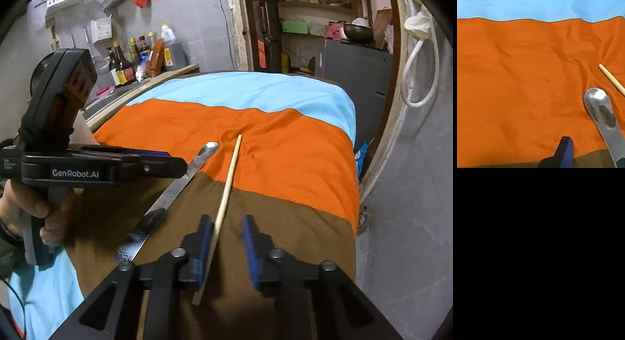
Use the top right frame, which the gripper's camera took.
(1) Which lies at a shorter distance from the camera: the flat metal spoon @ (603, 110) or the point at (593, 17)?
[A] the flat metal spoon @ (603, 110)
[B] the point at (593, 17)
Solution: A
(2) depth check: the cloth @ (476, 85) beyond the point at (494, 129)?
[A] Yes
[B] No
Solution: A
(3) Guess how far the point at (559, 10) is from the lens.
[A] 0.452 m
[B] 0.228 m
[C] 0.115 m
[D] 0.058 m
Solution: B
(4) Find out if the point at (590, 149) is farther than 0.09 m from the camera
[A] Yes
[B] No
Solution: A
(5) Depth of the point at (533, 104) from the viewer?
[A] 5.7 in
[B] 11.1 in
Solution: A
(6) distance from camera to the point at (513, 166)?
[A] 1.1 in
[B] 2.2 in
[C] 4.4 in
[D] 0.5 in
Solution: C
